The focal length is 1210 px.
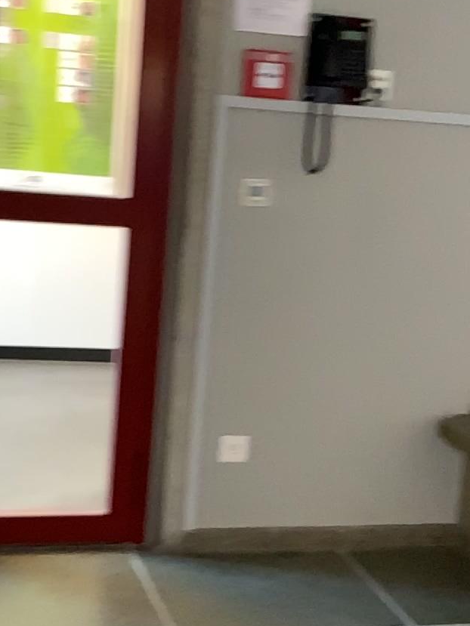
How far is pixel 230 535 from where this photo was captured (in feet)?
12.6

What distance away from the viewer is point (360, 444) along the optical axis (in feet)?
12.9

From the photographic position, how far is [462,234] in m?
3.90

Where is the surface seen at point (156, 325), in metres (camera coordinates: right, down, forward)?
(-0.24, 0.04, 3.68)

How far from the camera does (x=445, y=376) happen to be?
3974 millimetres

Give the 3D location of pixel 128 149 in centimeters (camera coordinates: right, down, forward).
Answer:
(-31, -48, 359)

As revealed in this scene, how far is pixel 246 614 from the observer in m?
3.39

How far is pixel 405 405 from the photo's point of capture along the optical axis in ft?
13.0

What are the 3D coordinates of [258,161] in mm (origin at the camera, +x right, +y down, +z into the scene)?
(71, -458, 3672)

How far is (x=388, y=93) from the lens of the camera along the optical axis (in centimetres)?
374

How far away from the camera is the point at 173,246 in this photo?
3.66 m

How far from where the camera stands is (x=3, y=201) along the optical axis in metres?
3.55
